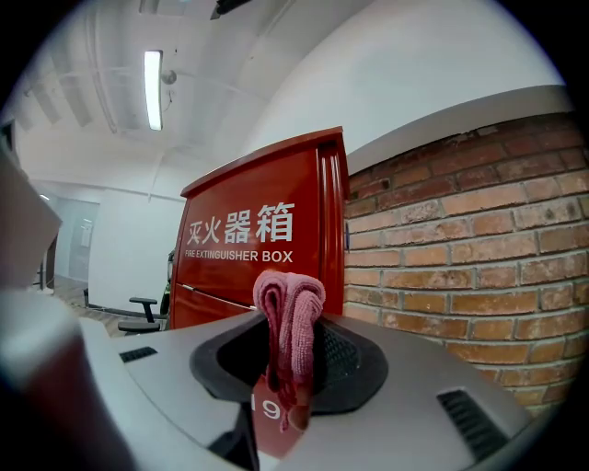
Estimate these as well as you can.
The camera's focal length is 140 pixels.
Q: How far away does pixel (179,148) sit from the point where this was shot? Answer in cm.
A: Approximately 205.6 centimetres
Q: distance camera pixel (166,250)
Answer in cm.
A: Approximately 192.0 centimetres
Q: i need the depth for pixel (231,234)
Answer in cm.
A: Approximately 17.9 centimetres
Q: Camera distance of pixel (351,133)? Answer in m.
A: Approximately 0.342 metres
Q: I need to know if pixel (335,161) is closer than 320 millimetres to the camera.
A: Yep
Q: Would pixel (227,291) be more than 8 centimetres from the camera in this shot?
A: Yep
